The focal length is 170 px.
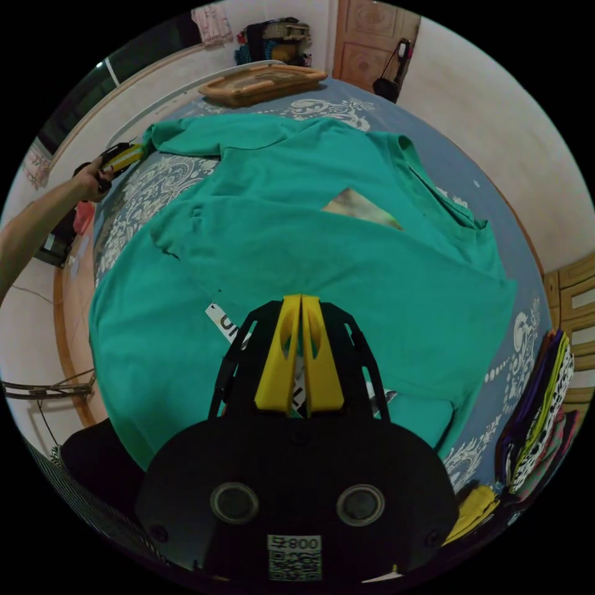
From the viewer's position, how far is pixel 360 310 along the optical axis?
162 millimetres

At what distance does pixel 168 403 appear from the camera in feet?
0.47

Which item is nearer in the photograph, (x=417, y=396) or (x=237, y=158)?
(x=417, y=396)

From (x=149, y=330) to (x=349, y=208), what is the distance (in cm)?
27.6

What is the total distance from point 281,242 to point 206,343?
13.0cm

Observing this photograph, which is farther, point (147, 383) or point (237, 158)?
point (237, 158)

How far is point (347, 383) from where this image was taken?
0.07 m

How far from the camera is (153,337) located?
0.16 m

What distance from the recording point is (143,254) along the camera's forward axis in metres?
0.17

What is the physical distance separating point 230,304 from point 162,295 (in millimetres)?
91

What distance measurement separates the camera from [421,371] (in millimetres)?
150

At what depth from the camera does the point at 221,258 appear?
0.17 m

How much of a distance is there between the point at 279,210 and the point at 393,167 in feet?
0.64

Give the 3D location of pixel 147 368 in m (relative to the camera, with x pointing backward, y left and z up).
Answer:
(-0.148, 0.172, -0.076)

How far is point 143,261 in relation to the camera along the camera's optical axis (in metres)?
0.17

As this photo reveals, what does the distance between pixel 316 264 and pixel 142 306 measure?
21.0 cm

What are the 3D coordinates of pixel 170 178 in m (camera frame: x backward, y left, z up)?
(-0.214, 0.222, 0.220)

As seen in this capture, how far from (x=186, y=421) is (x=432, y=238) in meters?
0.37

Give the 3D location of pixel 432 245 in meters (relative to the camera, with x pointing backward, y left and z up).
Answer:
(-0.175, -0.175, 0.073)

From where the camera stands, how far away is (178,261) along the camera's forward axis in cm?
17.5
